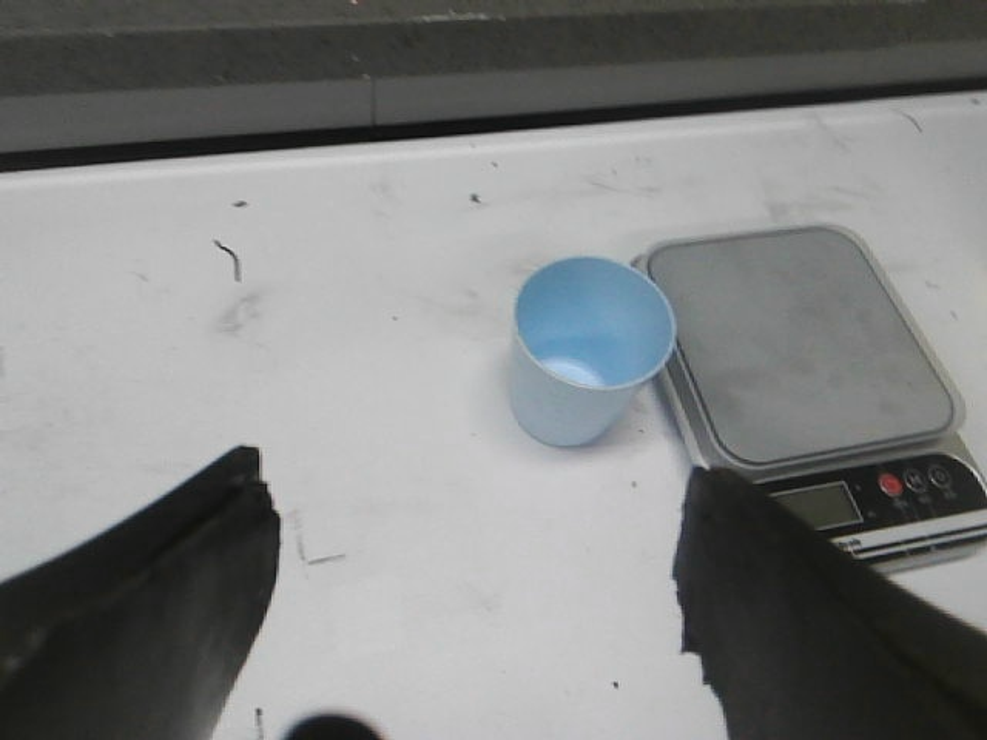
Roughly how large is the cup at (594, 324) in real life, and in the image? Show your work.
True size ≈ 9.5 cm
Opposite edges: (585, 443), (600, 258)
Size in the image = √((600 - 585)² + (443 - 258)²) = 186 px
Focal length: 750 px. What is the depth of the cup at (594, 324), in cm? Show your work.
Distance from the camera = focal length × true size / size in the image = 750 × 9.5 / 186 = 38.3 cm
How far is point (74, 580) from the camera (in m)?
0.073
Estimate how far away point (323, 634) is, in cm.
33.7
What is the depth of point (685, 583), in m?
0.112
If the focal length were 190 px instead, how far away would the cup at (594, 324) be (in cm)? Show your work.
Distance from the camera = focal length × true size / size in the image = 190 × 9.5 / 186 = 9.7 cm
